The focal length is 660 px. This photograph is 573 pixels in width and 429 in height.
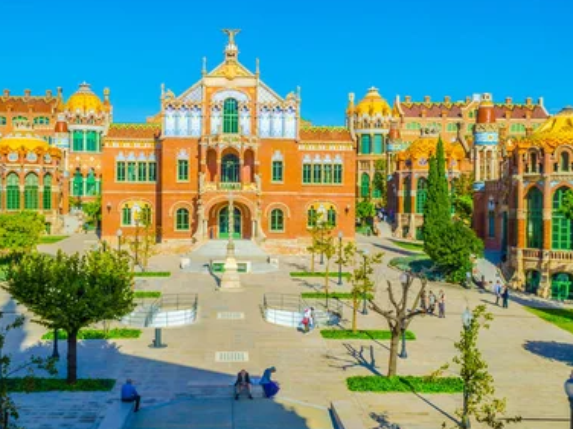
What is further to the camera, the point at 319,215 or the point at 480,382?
the point at 319,215

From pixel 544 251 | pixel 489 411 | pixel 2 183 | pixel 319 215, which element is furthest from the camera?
pixel 2 183

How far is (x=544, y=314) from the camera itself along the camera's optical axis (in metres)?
38.0

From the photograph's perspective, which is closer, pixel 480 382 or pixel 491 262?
pixel 480 382

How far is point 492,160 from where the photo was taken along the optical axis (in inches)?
2939

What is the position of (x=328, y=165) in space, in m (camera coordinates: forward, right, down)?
(64.07, 4.04, -4.82)

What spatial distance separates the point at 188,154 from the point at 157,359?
1475 inches

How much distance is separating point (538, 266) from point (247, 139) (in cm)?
2772

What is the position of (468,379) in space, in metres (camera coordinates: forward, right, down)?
(16.22, 4.39, 3.99)

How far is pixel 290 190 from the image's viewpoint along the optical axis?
6297cm

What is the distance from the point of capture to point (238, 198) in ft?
198

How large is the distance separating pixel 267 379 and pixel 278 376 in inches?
115

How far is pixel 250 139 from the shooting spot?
200ft

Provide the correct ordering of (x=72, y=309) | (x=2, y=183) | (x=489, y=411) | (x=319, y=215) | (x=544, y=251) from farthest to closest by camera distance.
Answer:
1. (x=2, y=183)
2. (x=319, y=215)
3. (x=544, y=251)
4. (x=72, y=309)
5. (x=489, y=411)

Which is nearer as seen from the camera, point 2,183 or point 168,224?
point 168,224

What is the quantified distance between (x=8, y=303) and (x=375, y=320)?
21230mm

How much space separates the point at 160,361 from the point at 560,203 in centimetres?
3095

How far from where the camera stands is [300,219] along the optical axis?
63551 mm

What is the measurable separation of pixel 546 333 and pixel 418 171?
152 feet

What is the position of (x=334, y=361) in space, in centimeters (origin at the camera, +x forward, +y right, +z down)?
(2691, 193, 594)

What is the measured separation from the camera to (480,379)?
16116mm

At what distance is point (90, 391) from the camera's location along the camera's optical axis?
2232 cm

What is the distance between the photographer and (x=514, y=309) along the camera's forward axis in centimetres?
3930
